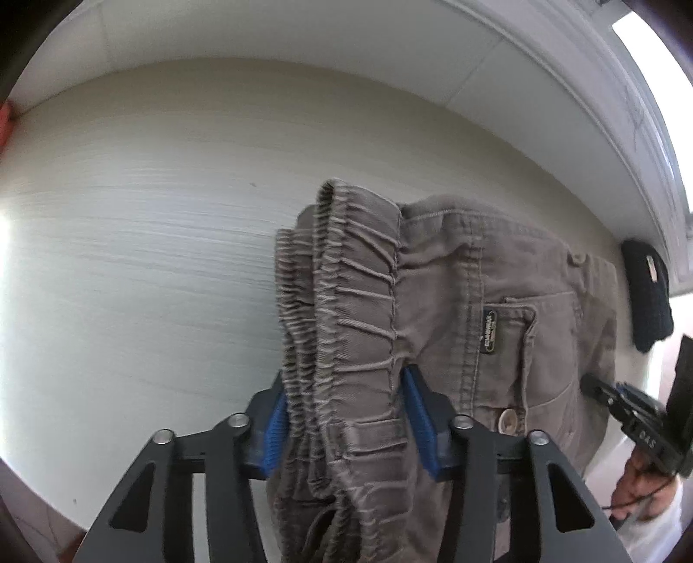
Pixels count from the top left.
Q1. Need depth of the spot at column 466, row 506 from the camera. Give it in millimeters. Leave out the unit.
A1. 42

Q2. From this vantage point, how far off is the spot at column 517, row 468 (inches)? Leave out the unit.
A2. 2.3

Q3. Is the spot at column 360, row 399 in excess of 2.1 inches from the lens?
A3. Yes

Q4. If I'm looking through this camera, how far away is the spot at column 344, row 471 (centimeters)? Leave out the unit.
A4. 8.4

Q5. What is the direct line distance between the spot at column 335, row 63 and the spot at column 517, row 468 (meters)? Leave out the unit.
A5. 0.315

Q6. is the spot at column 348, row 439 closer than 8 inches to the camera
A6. Yes

